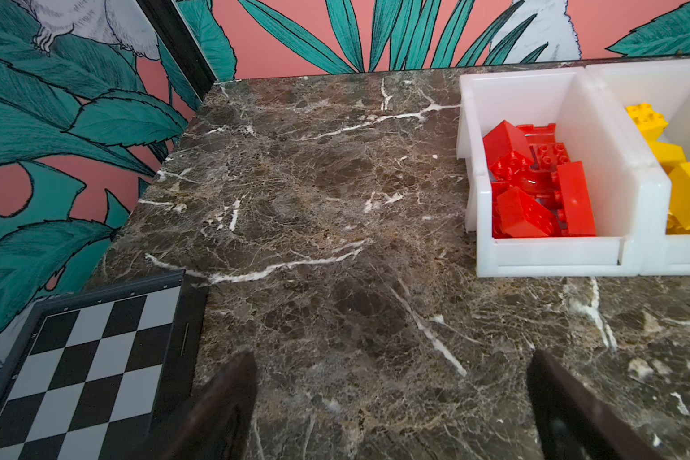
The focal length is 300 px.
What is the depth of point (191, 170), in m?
0.38
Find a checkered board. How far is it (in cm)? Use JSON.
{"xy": [97, 375], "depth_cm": 21.5}
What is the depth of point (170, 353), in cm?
22.3
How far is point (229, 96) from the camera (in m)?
0.47
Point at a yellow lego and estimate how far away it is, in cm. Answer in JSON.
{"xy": [649, 120], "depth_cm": 29.6}
